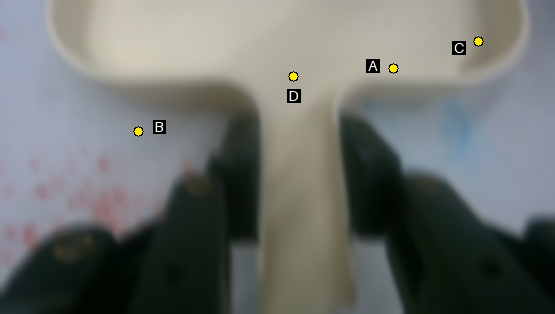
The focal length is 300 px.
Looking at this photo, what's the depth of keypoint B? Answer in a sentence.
I'd say 12.0 cm.
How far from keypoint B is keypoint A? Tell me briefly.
About 10.4 cm, straight-line.
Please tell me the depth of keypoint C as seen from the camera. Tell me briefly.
Roughly 11.0 cm.
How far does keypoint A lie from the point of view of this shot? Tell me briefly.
11.4 cm from the camera.
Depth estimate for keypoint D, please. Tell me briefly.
About 11.3 cm.
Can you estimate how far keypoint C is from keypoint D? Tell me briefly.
~7.2 cm
